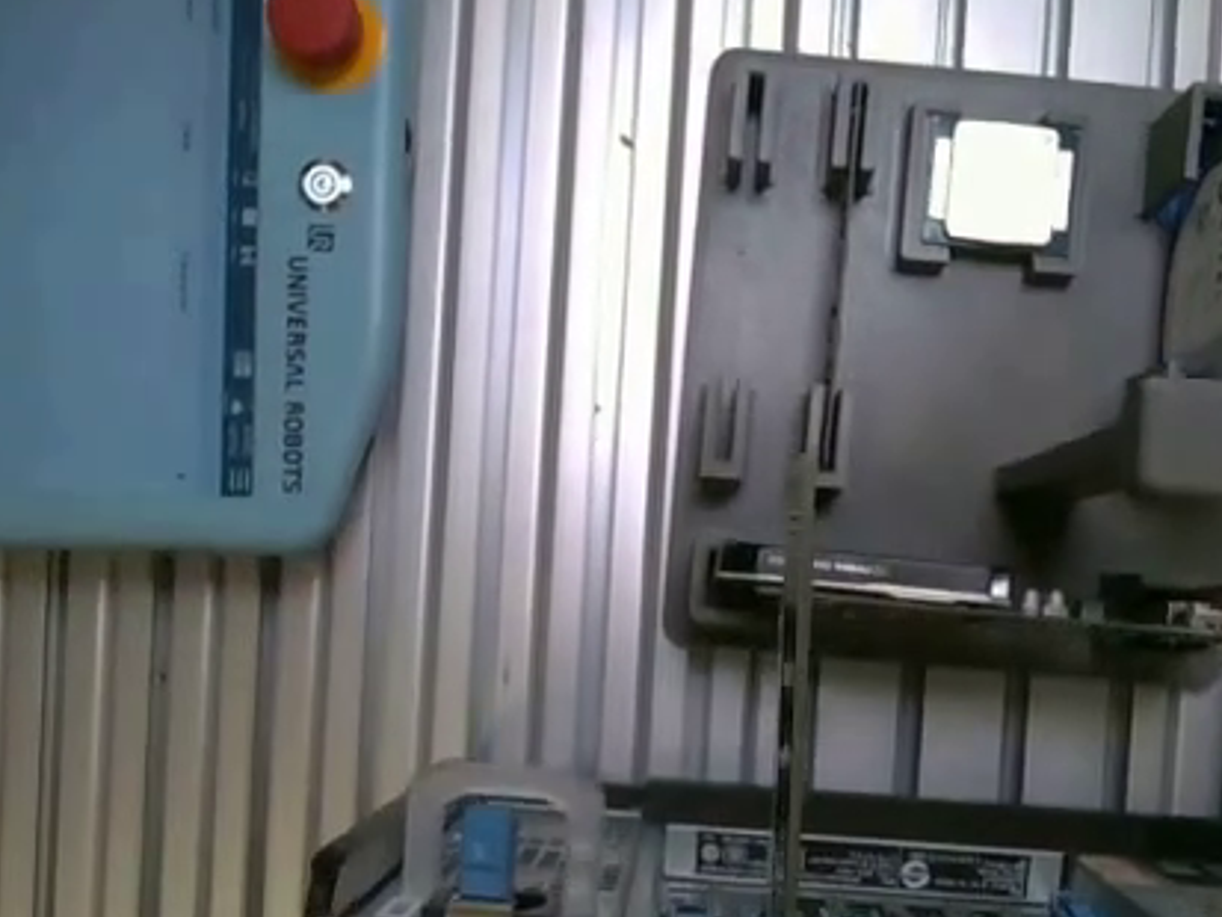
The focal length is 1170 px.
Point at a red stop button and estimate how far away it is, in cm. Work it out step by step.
Pixel: (312, 1)
Edges: (267, 19), (362, 19)
Apparent span = 362 - 267 = 95 px
Physical span ≈ 2.9 cm
Depth = focal length × physical span / apparent span = 1170 × 2.9 / 95 = 35.7 cm
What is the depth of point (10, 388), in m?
0.394
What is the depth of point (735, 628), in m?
0.405
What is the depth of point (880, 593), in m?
0.352
